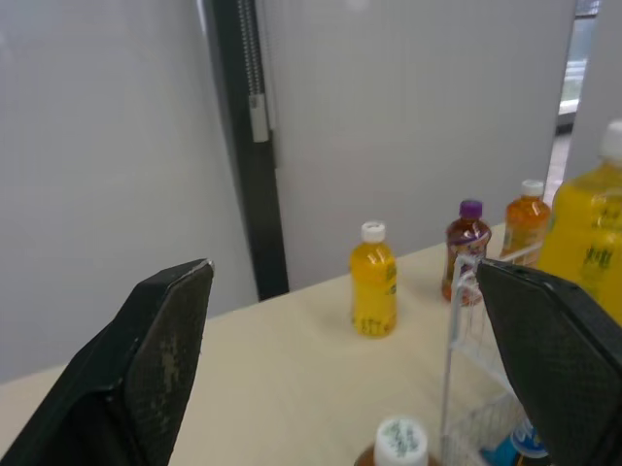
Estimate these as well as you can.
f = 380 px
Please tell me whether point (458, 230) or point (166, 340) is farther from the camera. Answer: point (458, 230)
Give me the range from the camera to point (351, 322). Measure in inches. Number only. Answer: 21.8
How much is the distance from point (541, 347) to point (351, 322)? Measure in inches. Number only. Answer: 19.3
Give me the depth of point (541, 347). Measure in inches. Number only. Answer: 2.9
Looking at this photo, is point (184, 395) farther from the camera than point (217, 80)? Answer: no
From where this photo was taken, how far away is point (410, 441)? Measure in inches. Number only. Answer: 8.1
